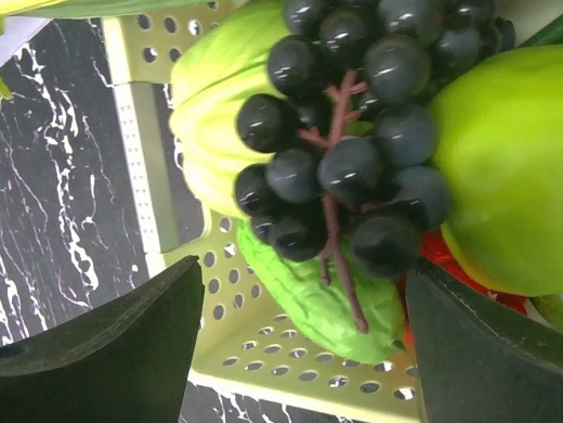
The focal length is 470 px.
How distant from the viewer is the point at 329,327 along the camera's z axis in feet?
0.586

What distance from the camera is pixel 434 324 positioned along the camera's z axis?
0.113 m

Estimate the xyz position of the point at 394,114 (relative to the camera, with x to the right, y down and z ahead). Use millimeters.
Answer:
(31, -26, 126)

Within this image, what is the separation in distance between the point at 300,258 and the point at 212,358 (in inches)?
4.50

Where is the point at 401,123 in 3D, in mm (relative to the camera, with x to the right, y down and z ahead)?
(32, -24, 124)

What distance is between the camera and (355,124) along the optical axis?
0.142 metres

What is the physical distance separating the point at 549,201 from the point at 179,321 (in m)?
0.101

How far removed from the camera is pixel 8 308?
488 mm

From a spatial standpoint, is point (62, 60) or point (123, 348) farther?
point (62, 60)

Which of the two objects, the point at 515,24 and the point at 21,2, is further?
the point at 515,24

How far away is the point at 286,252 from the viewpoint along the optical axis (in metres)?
0.147

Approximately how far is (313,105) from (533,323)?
0.281ft

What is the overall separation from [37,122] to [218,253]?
0.240 m

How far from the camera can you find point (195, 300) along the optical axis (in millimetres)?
139

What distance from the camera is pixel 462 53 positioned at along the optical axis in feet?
0.436

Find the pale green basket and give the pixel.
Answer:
(283, 362)

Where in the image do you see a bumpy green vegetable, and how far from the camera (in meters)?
[327,297], 0.181 meters

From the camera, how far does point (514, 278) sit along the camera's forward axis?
5.34 inches

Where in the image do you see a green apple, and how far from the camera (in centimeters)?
(559, 166), 11.6 centimeters

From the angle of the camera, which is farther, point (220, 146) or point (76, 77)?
point (76, 77)
